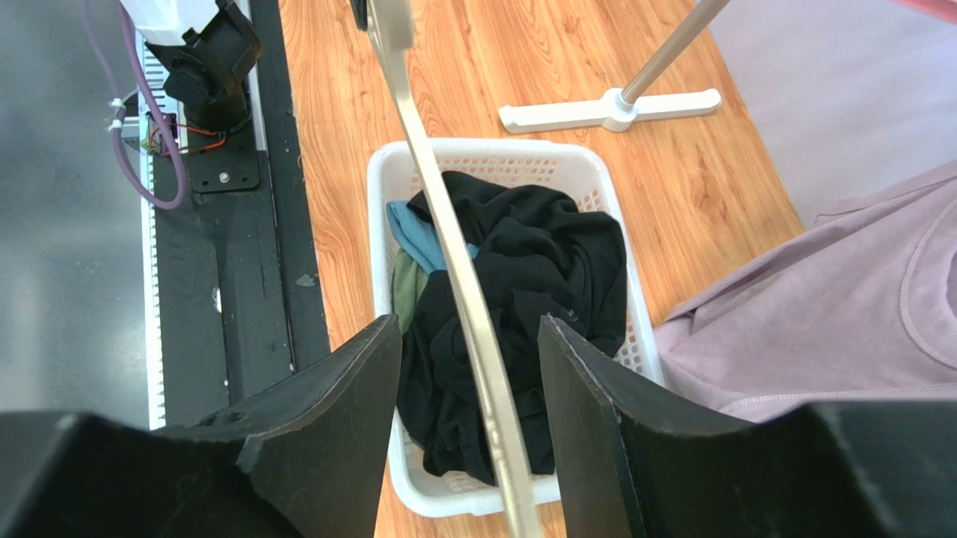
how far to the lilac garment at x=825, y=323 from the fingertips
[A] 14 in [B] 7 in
A
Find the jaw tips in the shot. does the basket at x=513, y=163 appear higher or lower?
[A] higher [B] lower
A
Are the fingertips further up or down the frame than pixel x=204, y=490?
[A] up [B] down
A
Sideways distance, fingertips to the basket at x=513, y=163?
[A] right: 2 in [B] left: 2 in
A
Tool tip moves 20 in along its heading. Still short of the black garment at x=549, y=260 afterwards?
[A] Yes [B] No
B
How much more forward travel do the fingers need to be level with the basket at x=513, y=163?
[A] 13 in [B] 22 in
A
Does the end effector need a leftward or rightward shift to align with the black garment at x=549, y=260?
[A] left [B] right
B
